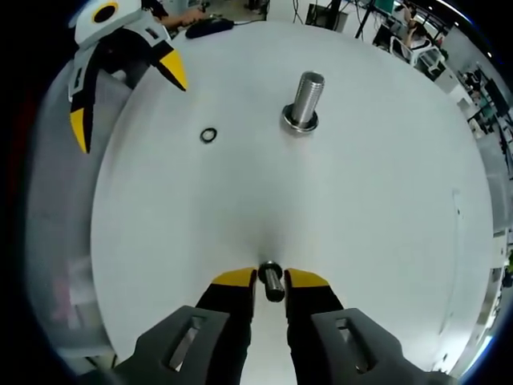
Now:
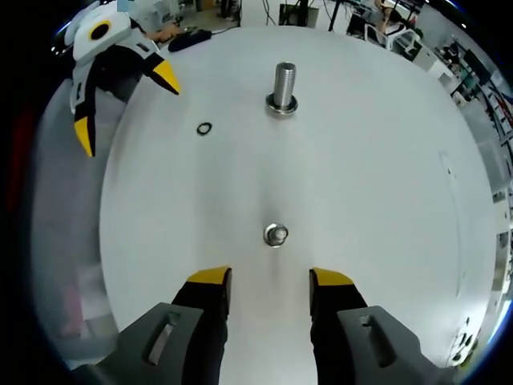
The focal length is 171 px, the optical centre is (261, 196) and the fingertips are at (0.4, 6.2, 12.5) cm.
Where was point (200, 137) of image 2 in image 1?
[203, 145]
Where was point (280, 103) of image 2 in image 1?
[299, 119]
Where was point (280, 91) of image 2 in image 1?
[302, 104]
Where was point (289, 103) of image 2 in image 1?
[309, 120]
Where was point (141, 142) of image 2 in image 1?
[140, 139]
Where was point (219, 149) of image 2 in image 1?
[223, 159]
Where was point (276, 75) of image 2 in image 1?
[299, 85]
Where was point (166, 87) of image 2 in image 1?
[172, 80]
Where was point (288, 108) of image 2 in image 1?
[307, 126]
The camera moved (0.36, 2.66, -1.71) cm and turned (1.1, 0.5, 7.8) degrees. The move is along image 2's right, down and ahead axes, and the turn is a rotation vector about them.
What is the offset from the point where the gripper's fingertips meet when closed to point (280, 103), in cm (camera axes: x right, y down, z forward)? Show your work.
In image 1: (299, 119)
Lens distortion: too large to triangulate
Estimated depth ≈ 16.7 cm
Right of the camera ≈ 2.1 cm
Down from the camera ≈ -10.1 cm
From the fingertips = (right, down, depth) - fingertips = (2.1, -10.1, 16.7) - (0.4, 6.2, 12.5) = (1.7, -16.3, 4.2) cm
Is that point where the fingertips would close? no
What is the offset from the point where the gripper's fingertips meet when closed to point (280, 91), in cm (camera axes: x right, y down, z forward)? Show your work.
In image 1: (302, 104)
Lens distortion: too large to triangulate
Estimated depth ≈ 15.1 cm
Right of the camera ≈ 2.0 cm
Down from the camera ≈ -10.8 cm
From the fingertips = (right, down, depth) - fingertips = (2.0, -10.8, 15.1) - (0.4, 6.2, 12.5) = (1.6, -17.0, 2.6) cm
Is that point where the fingertips would close? no
